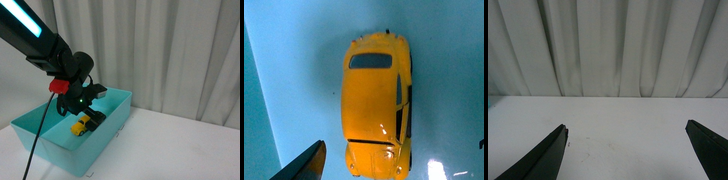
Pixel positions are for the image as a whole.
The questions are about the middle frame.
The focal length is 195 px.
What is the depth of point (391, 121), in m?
0.111
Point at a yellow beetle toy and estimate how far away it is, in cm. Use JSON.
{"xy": [376, 105], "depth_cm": 11.1}
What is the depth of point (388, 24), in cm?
14.5
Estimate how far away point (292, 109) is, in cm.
17.6
